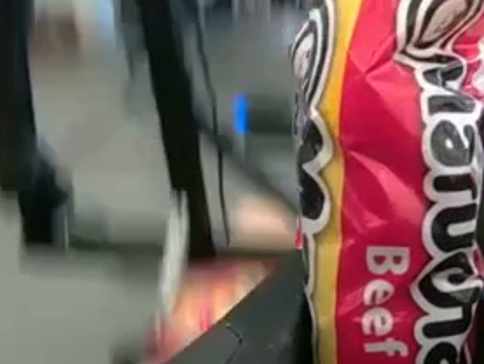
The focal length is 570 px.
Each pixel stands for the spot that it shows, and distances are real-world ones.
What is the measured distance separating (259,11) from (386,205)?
4.61m

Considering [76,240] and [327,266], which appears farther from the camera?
[76,240]

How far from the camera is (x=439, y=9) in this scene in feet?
0.26

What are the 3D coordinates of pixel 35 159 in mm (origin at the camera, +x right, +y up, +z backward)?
(-267, 29, -804)

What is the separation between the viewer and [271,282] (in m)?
0.09

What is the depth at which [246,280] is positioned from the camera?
749 millimetres

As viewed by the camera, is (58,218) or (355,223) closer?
(355,223)

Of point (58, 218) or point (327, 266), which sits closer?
point (327, 266)

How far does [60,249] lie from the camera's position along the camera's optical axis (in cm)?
85.7

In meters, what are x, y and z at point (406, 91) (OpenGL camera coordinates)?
(0.024, 0.013, -0.080)

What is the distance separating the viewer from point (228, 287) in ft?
2.44

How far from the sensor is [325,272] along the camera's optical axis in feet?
0.27

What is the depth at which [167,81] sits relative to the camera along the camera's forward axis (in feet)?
2.14

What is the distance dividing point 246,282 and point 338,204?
2.211ft

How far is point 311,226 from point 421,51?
31 mm

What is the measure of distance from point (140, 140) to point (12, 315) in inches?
56.97

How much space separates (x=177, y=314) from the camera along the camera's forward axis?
28.00 inches
